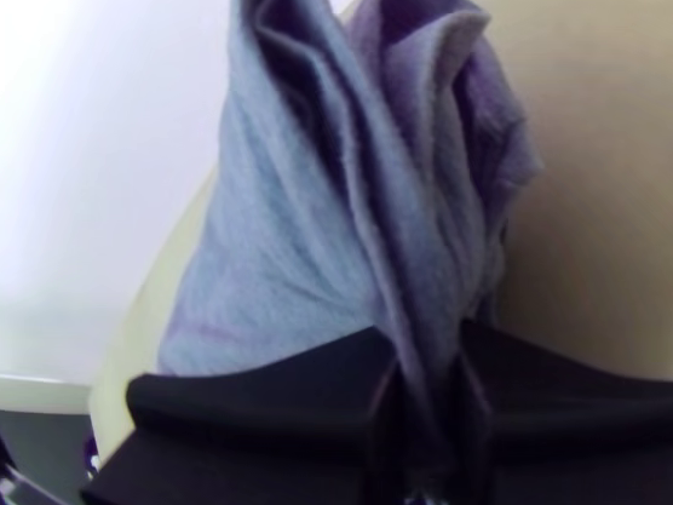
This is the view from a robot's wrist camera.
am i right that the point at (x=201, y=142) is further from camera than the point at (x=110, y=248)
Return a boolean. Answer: false
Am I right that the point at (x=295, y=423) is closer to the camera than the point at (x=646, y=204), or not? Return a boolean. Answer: true
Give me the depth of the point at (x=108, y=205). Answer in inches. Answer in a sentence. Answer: That's 19.8 in.
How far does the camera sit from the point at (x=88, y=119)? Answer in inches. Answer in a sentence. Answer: It's about 15.0 in away.
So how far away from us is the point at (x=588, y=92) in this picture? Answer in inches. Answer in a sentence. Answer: That's 4.9 in.
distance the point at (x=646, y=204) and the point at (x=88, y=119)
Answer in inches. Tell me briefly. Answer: Estimated: 19.0 in.
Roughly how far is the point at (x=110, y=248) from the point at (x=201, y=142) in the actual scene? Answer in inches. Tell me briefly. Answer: Somewhere around 10.2 in.
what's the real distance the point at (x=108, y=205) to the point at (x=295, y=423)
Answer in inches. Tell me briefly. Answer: approx 22.0 in
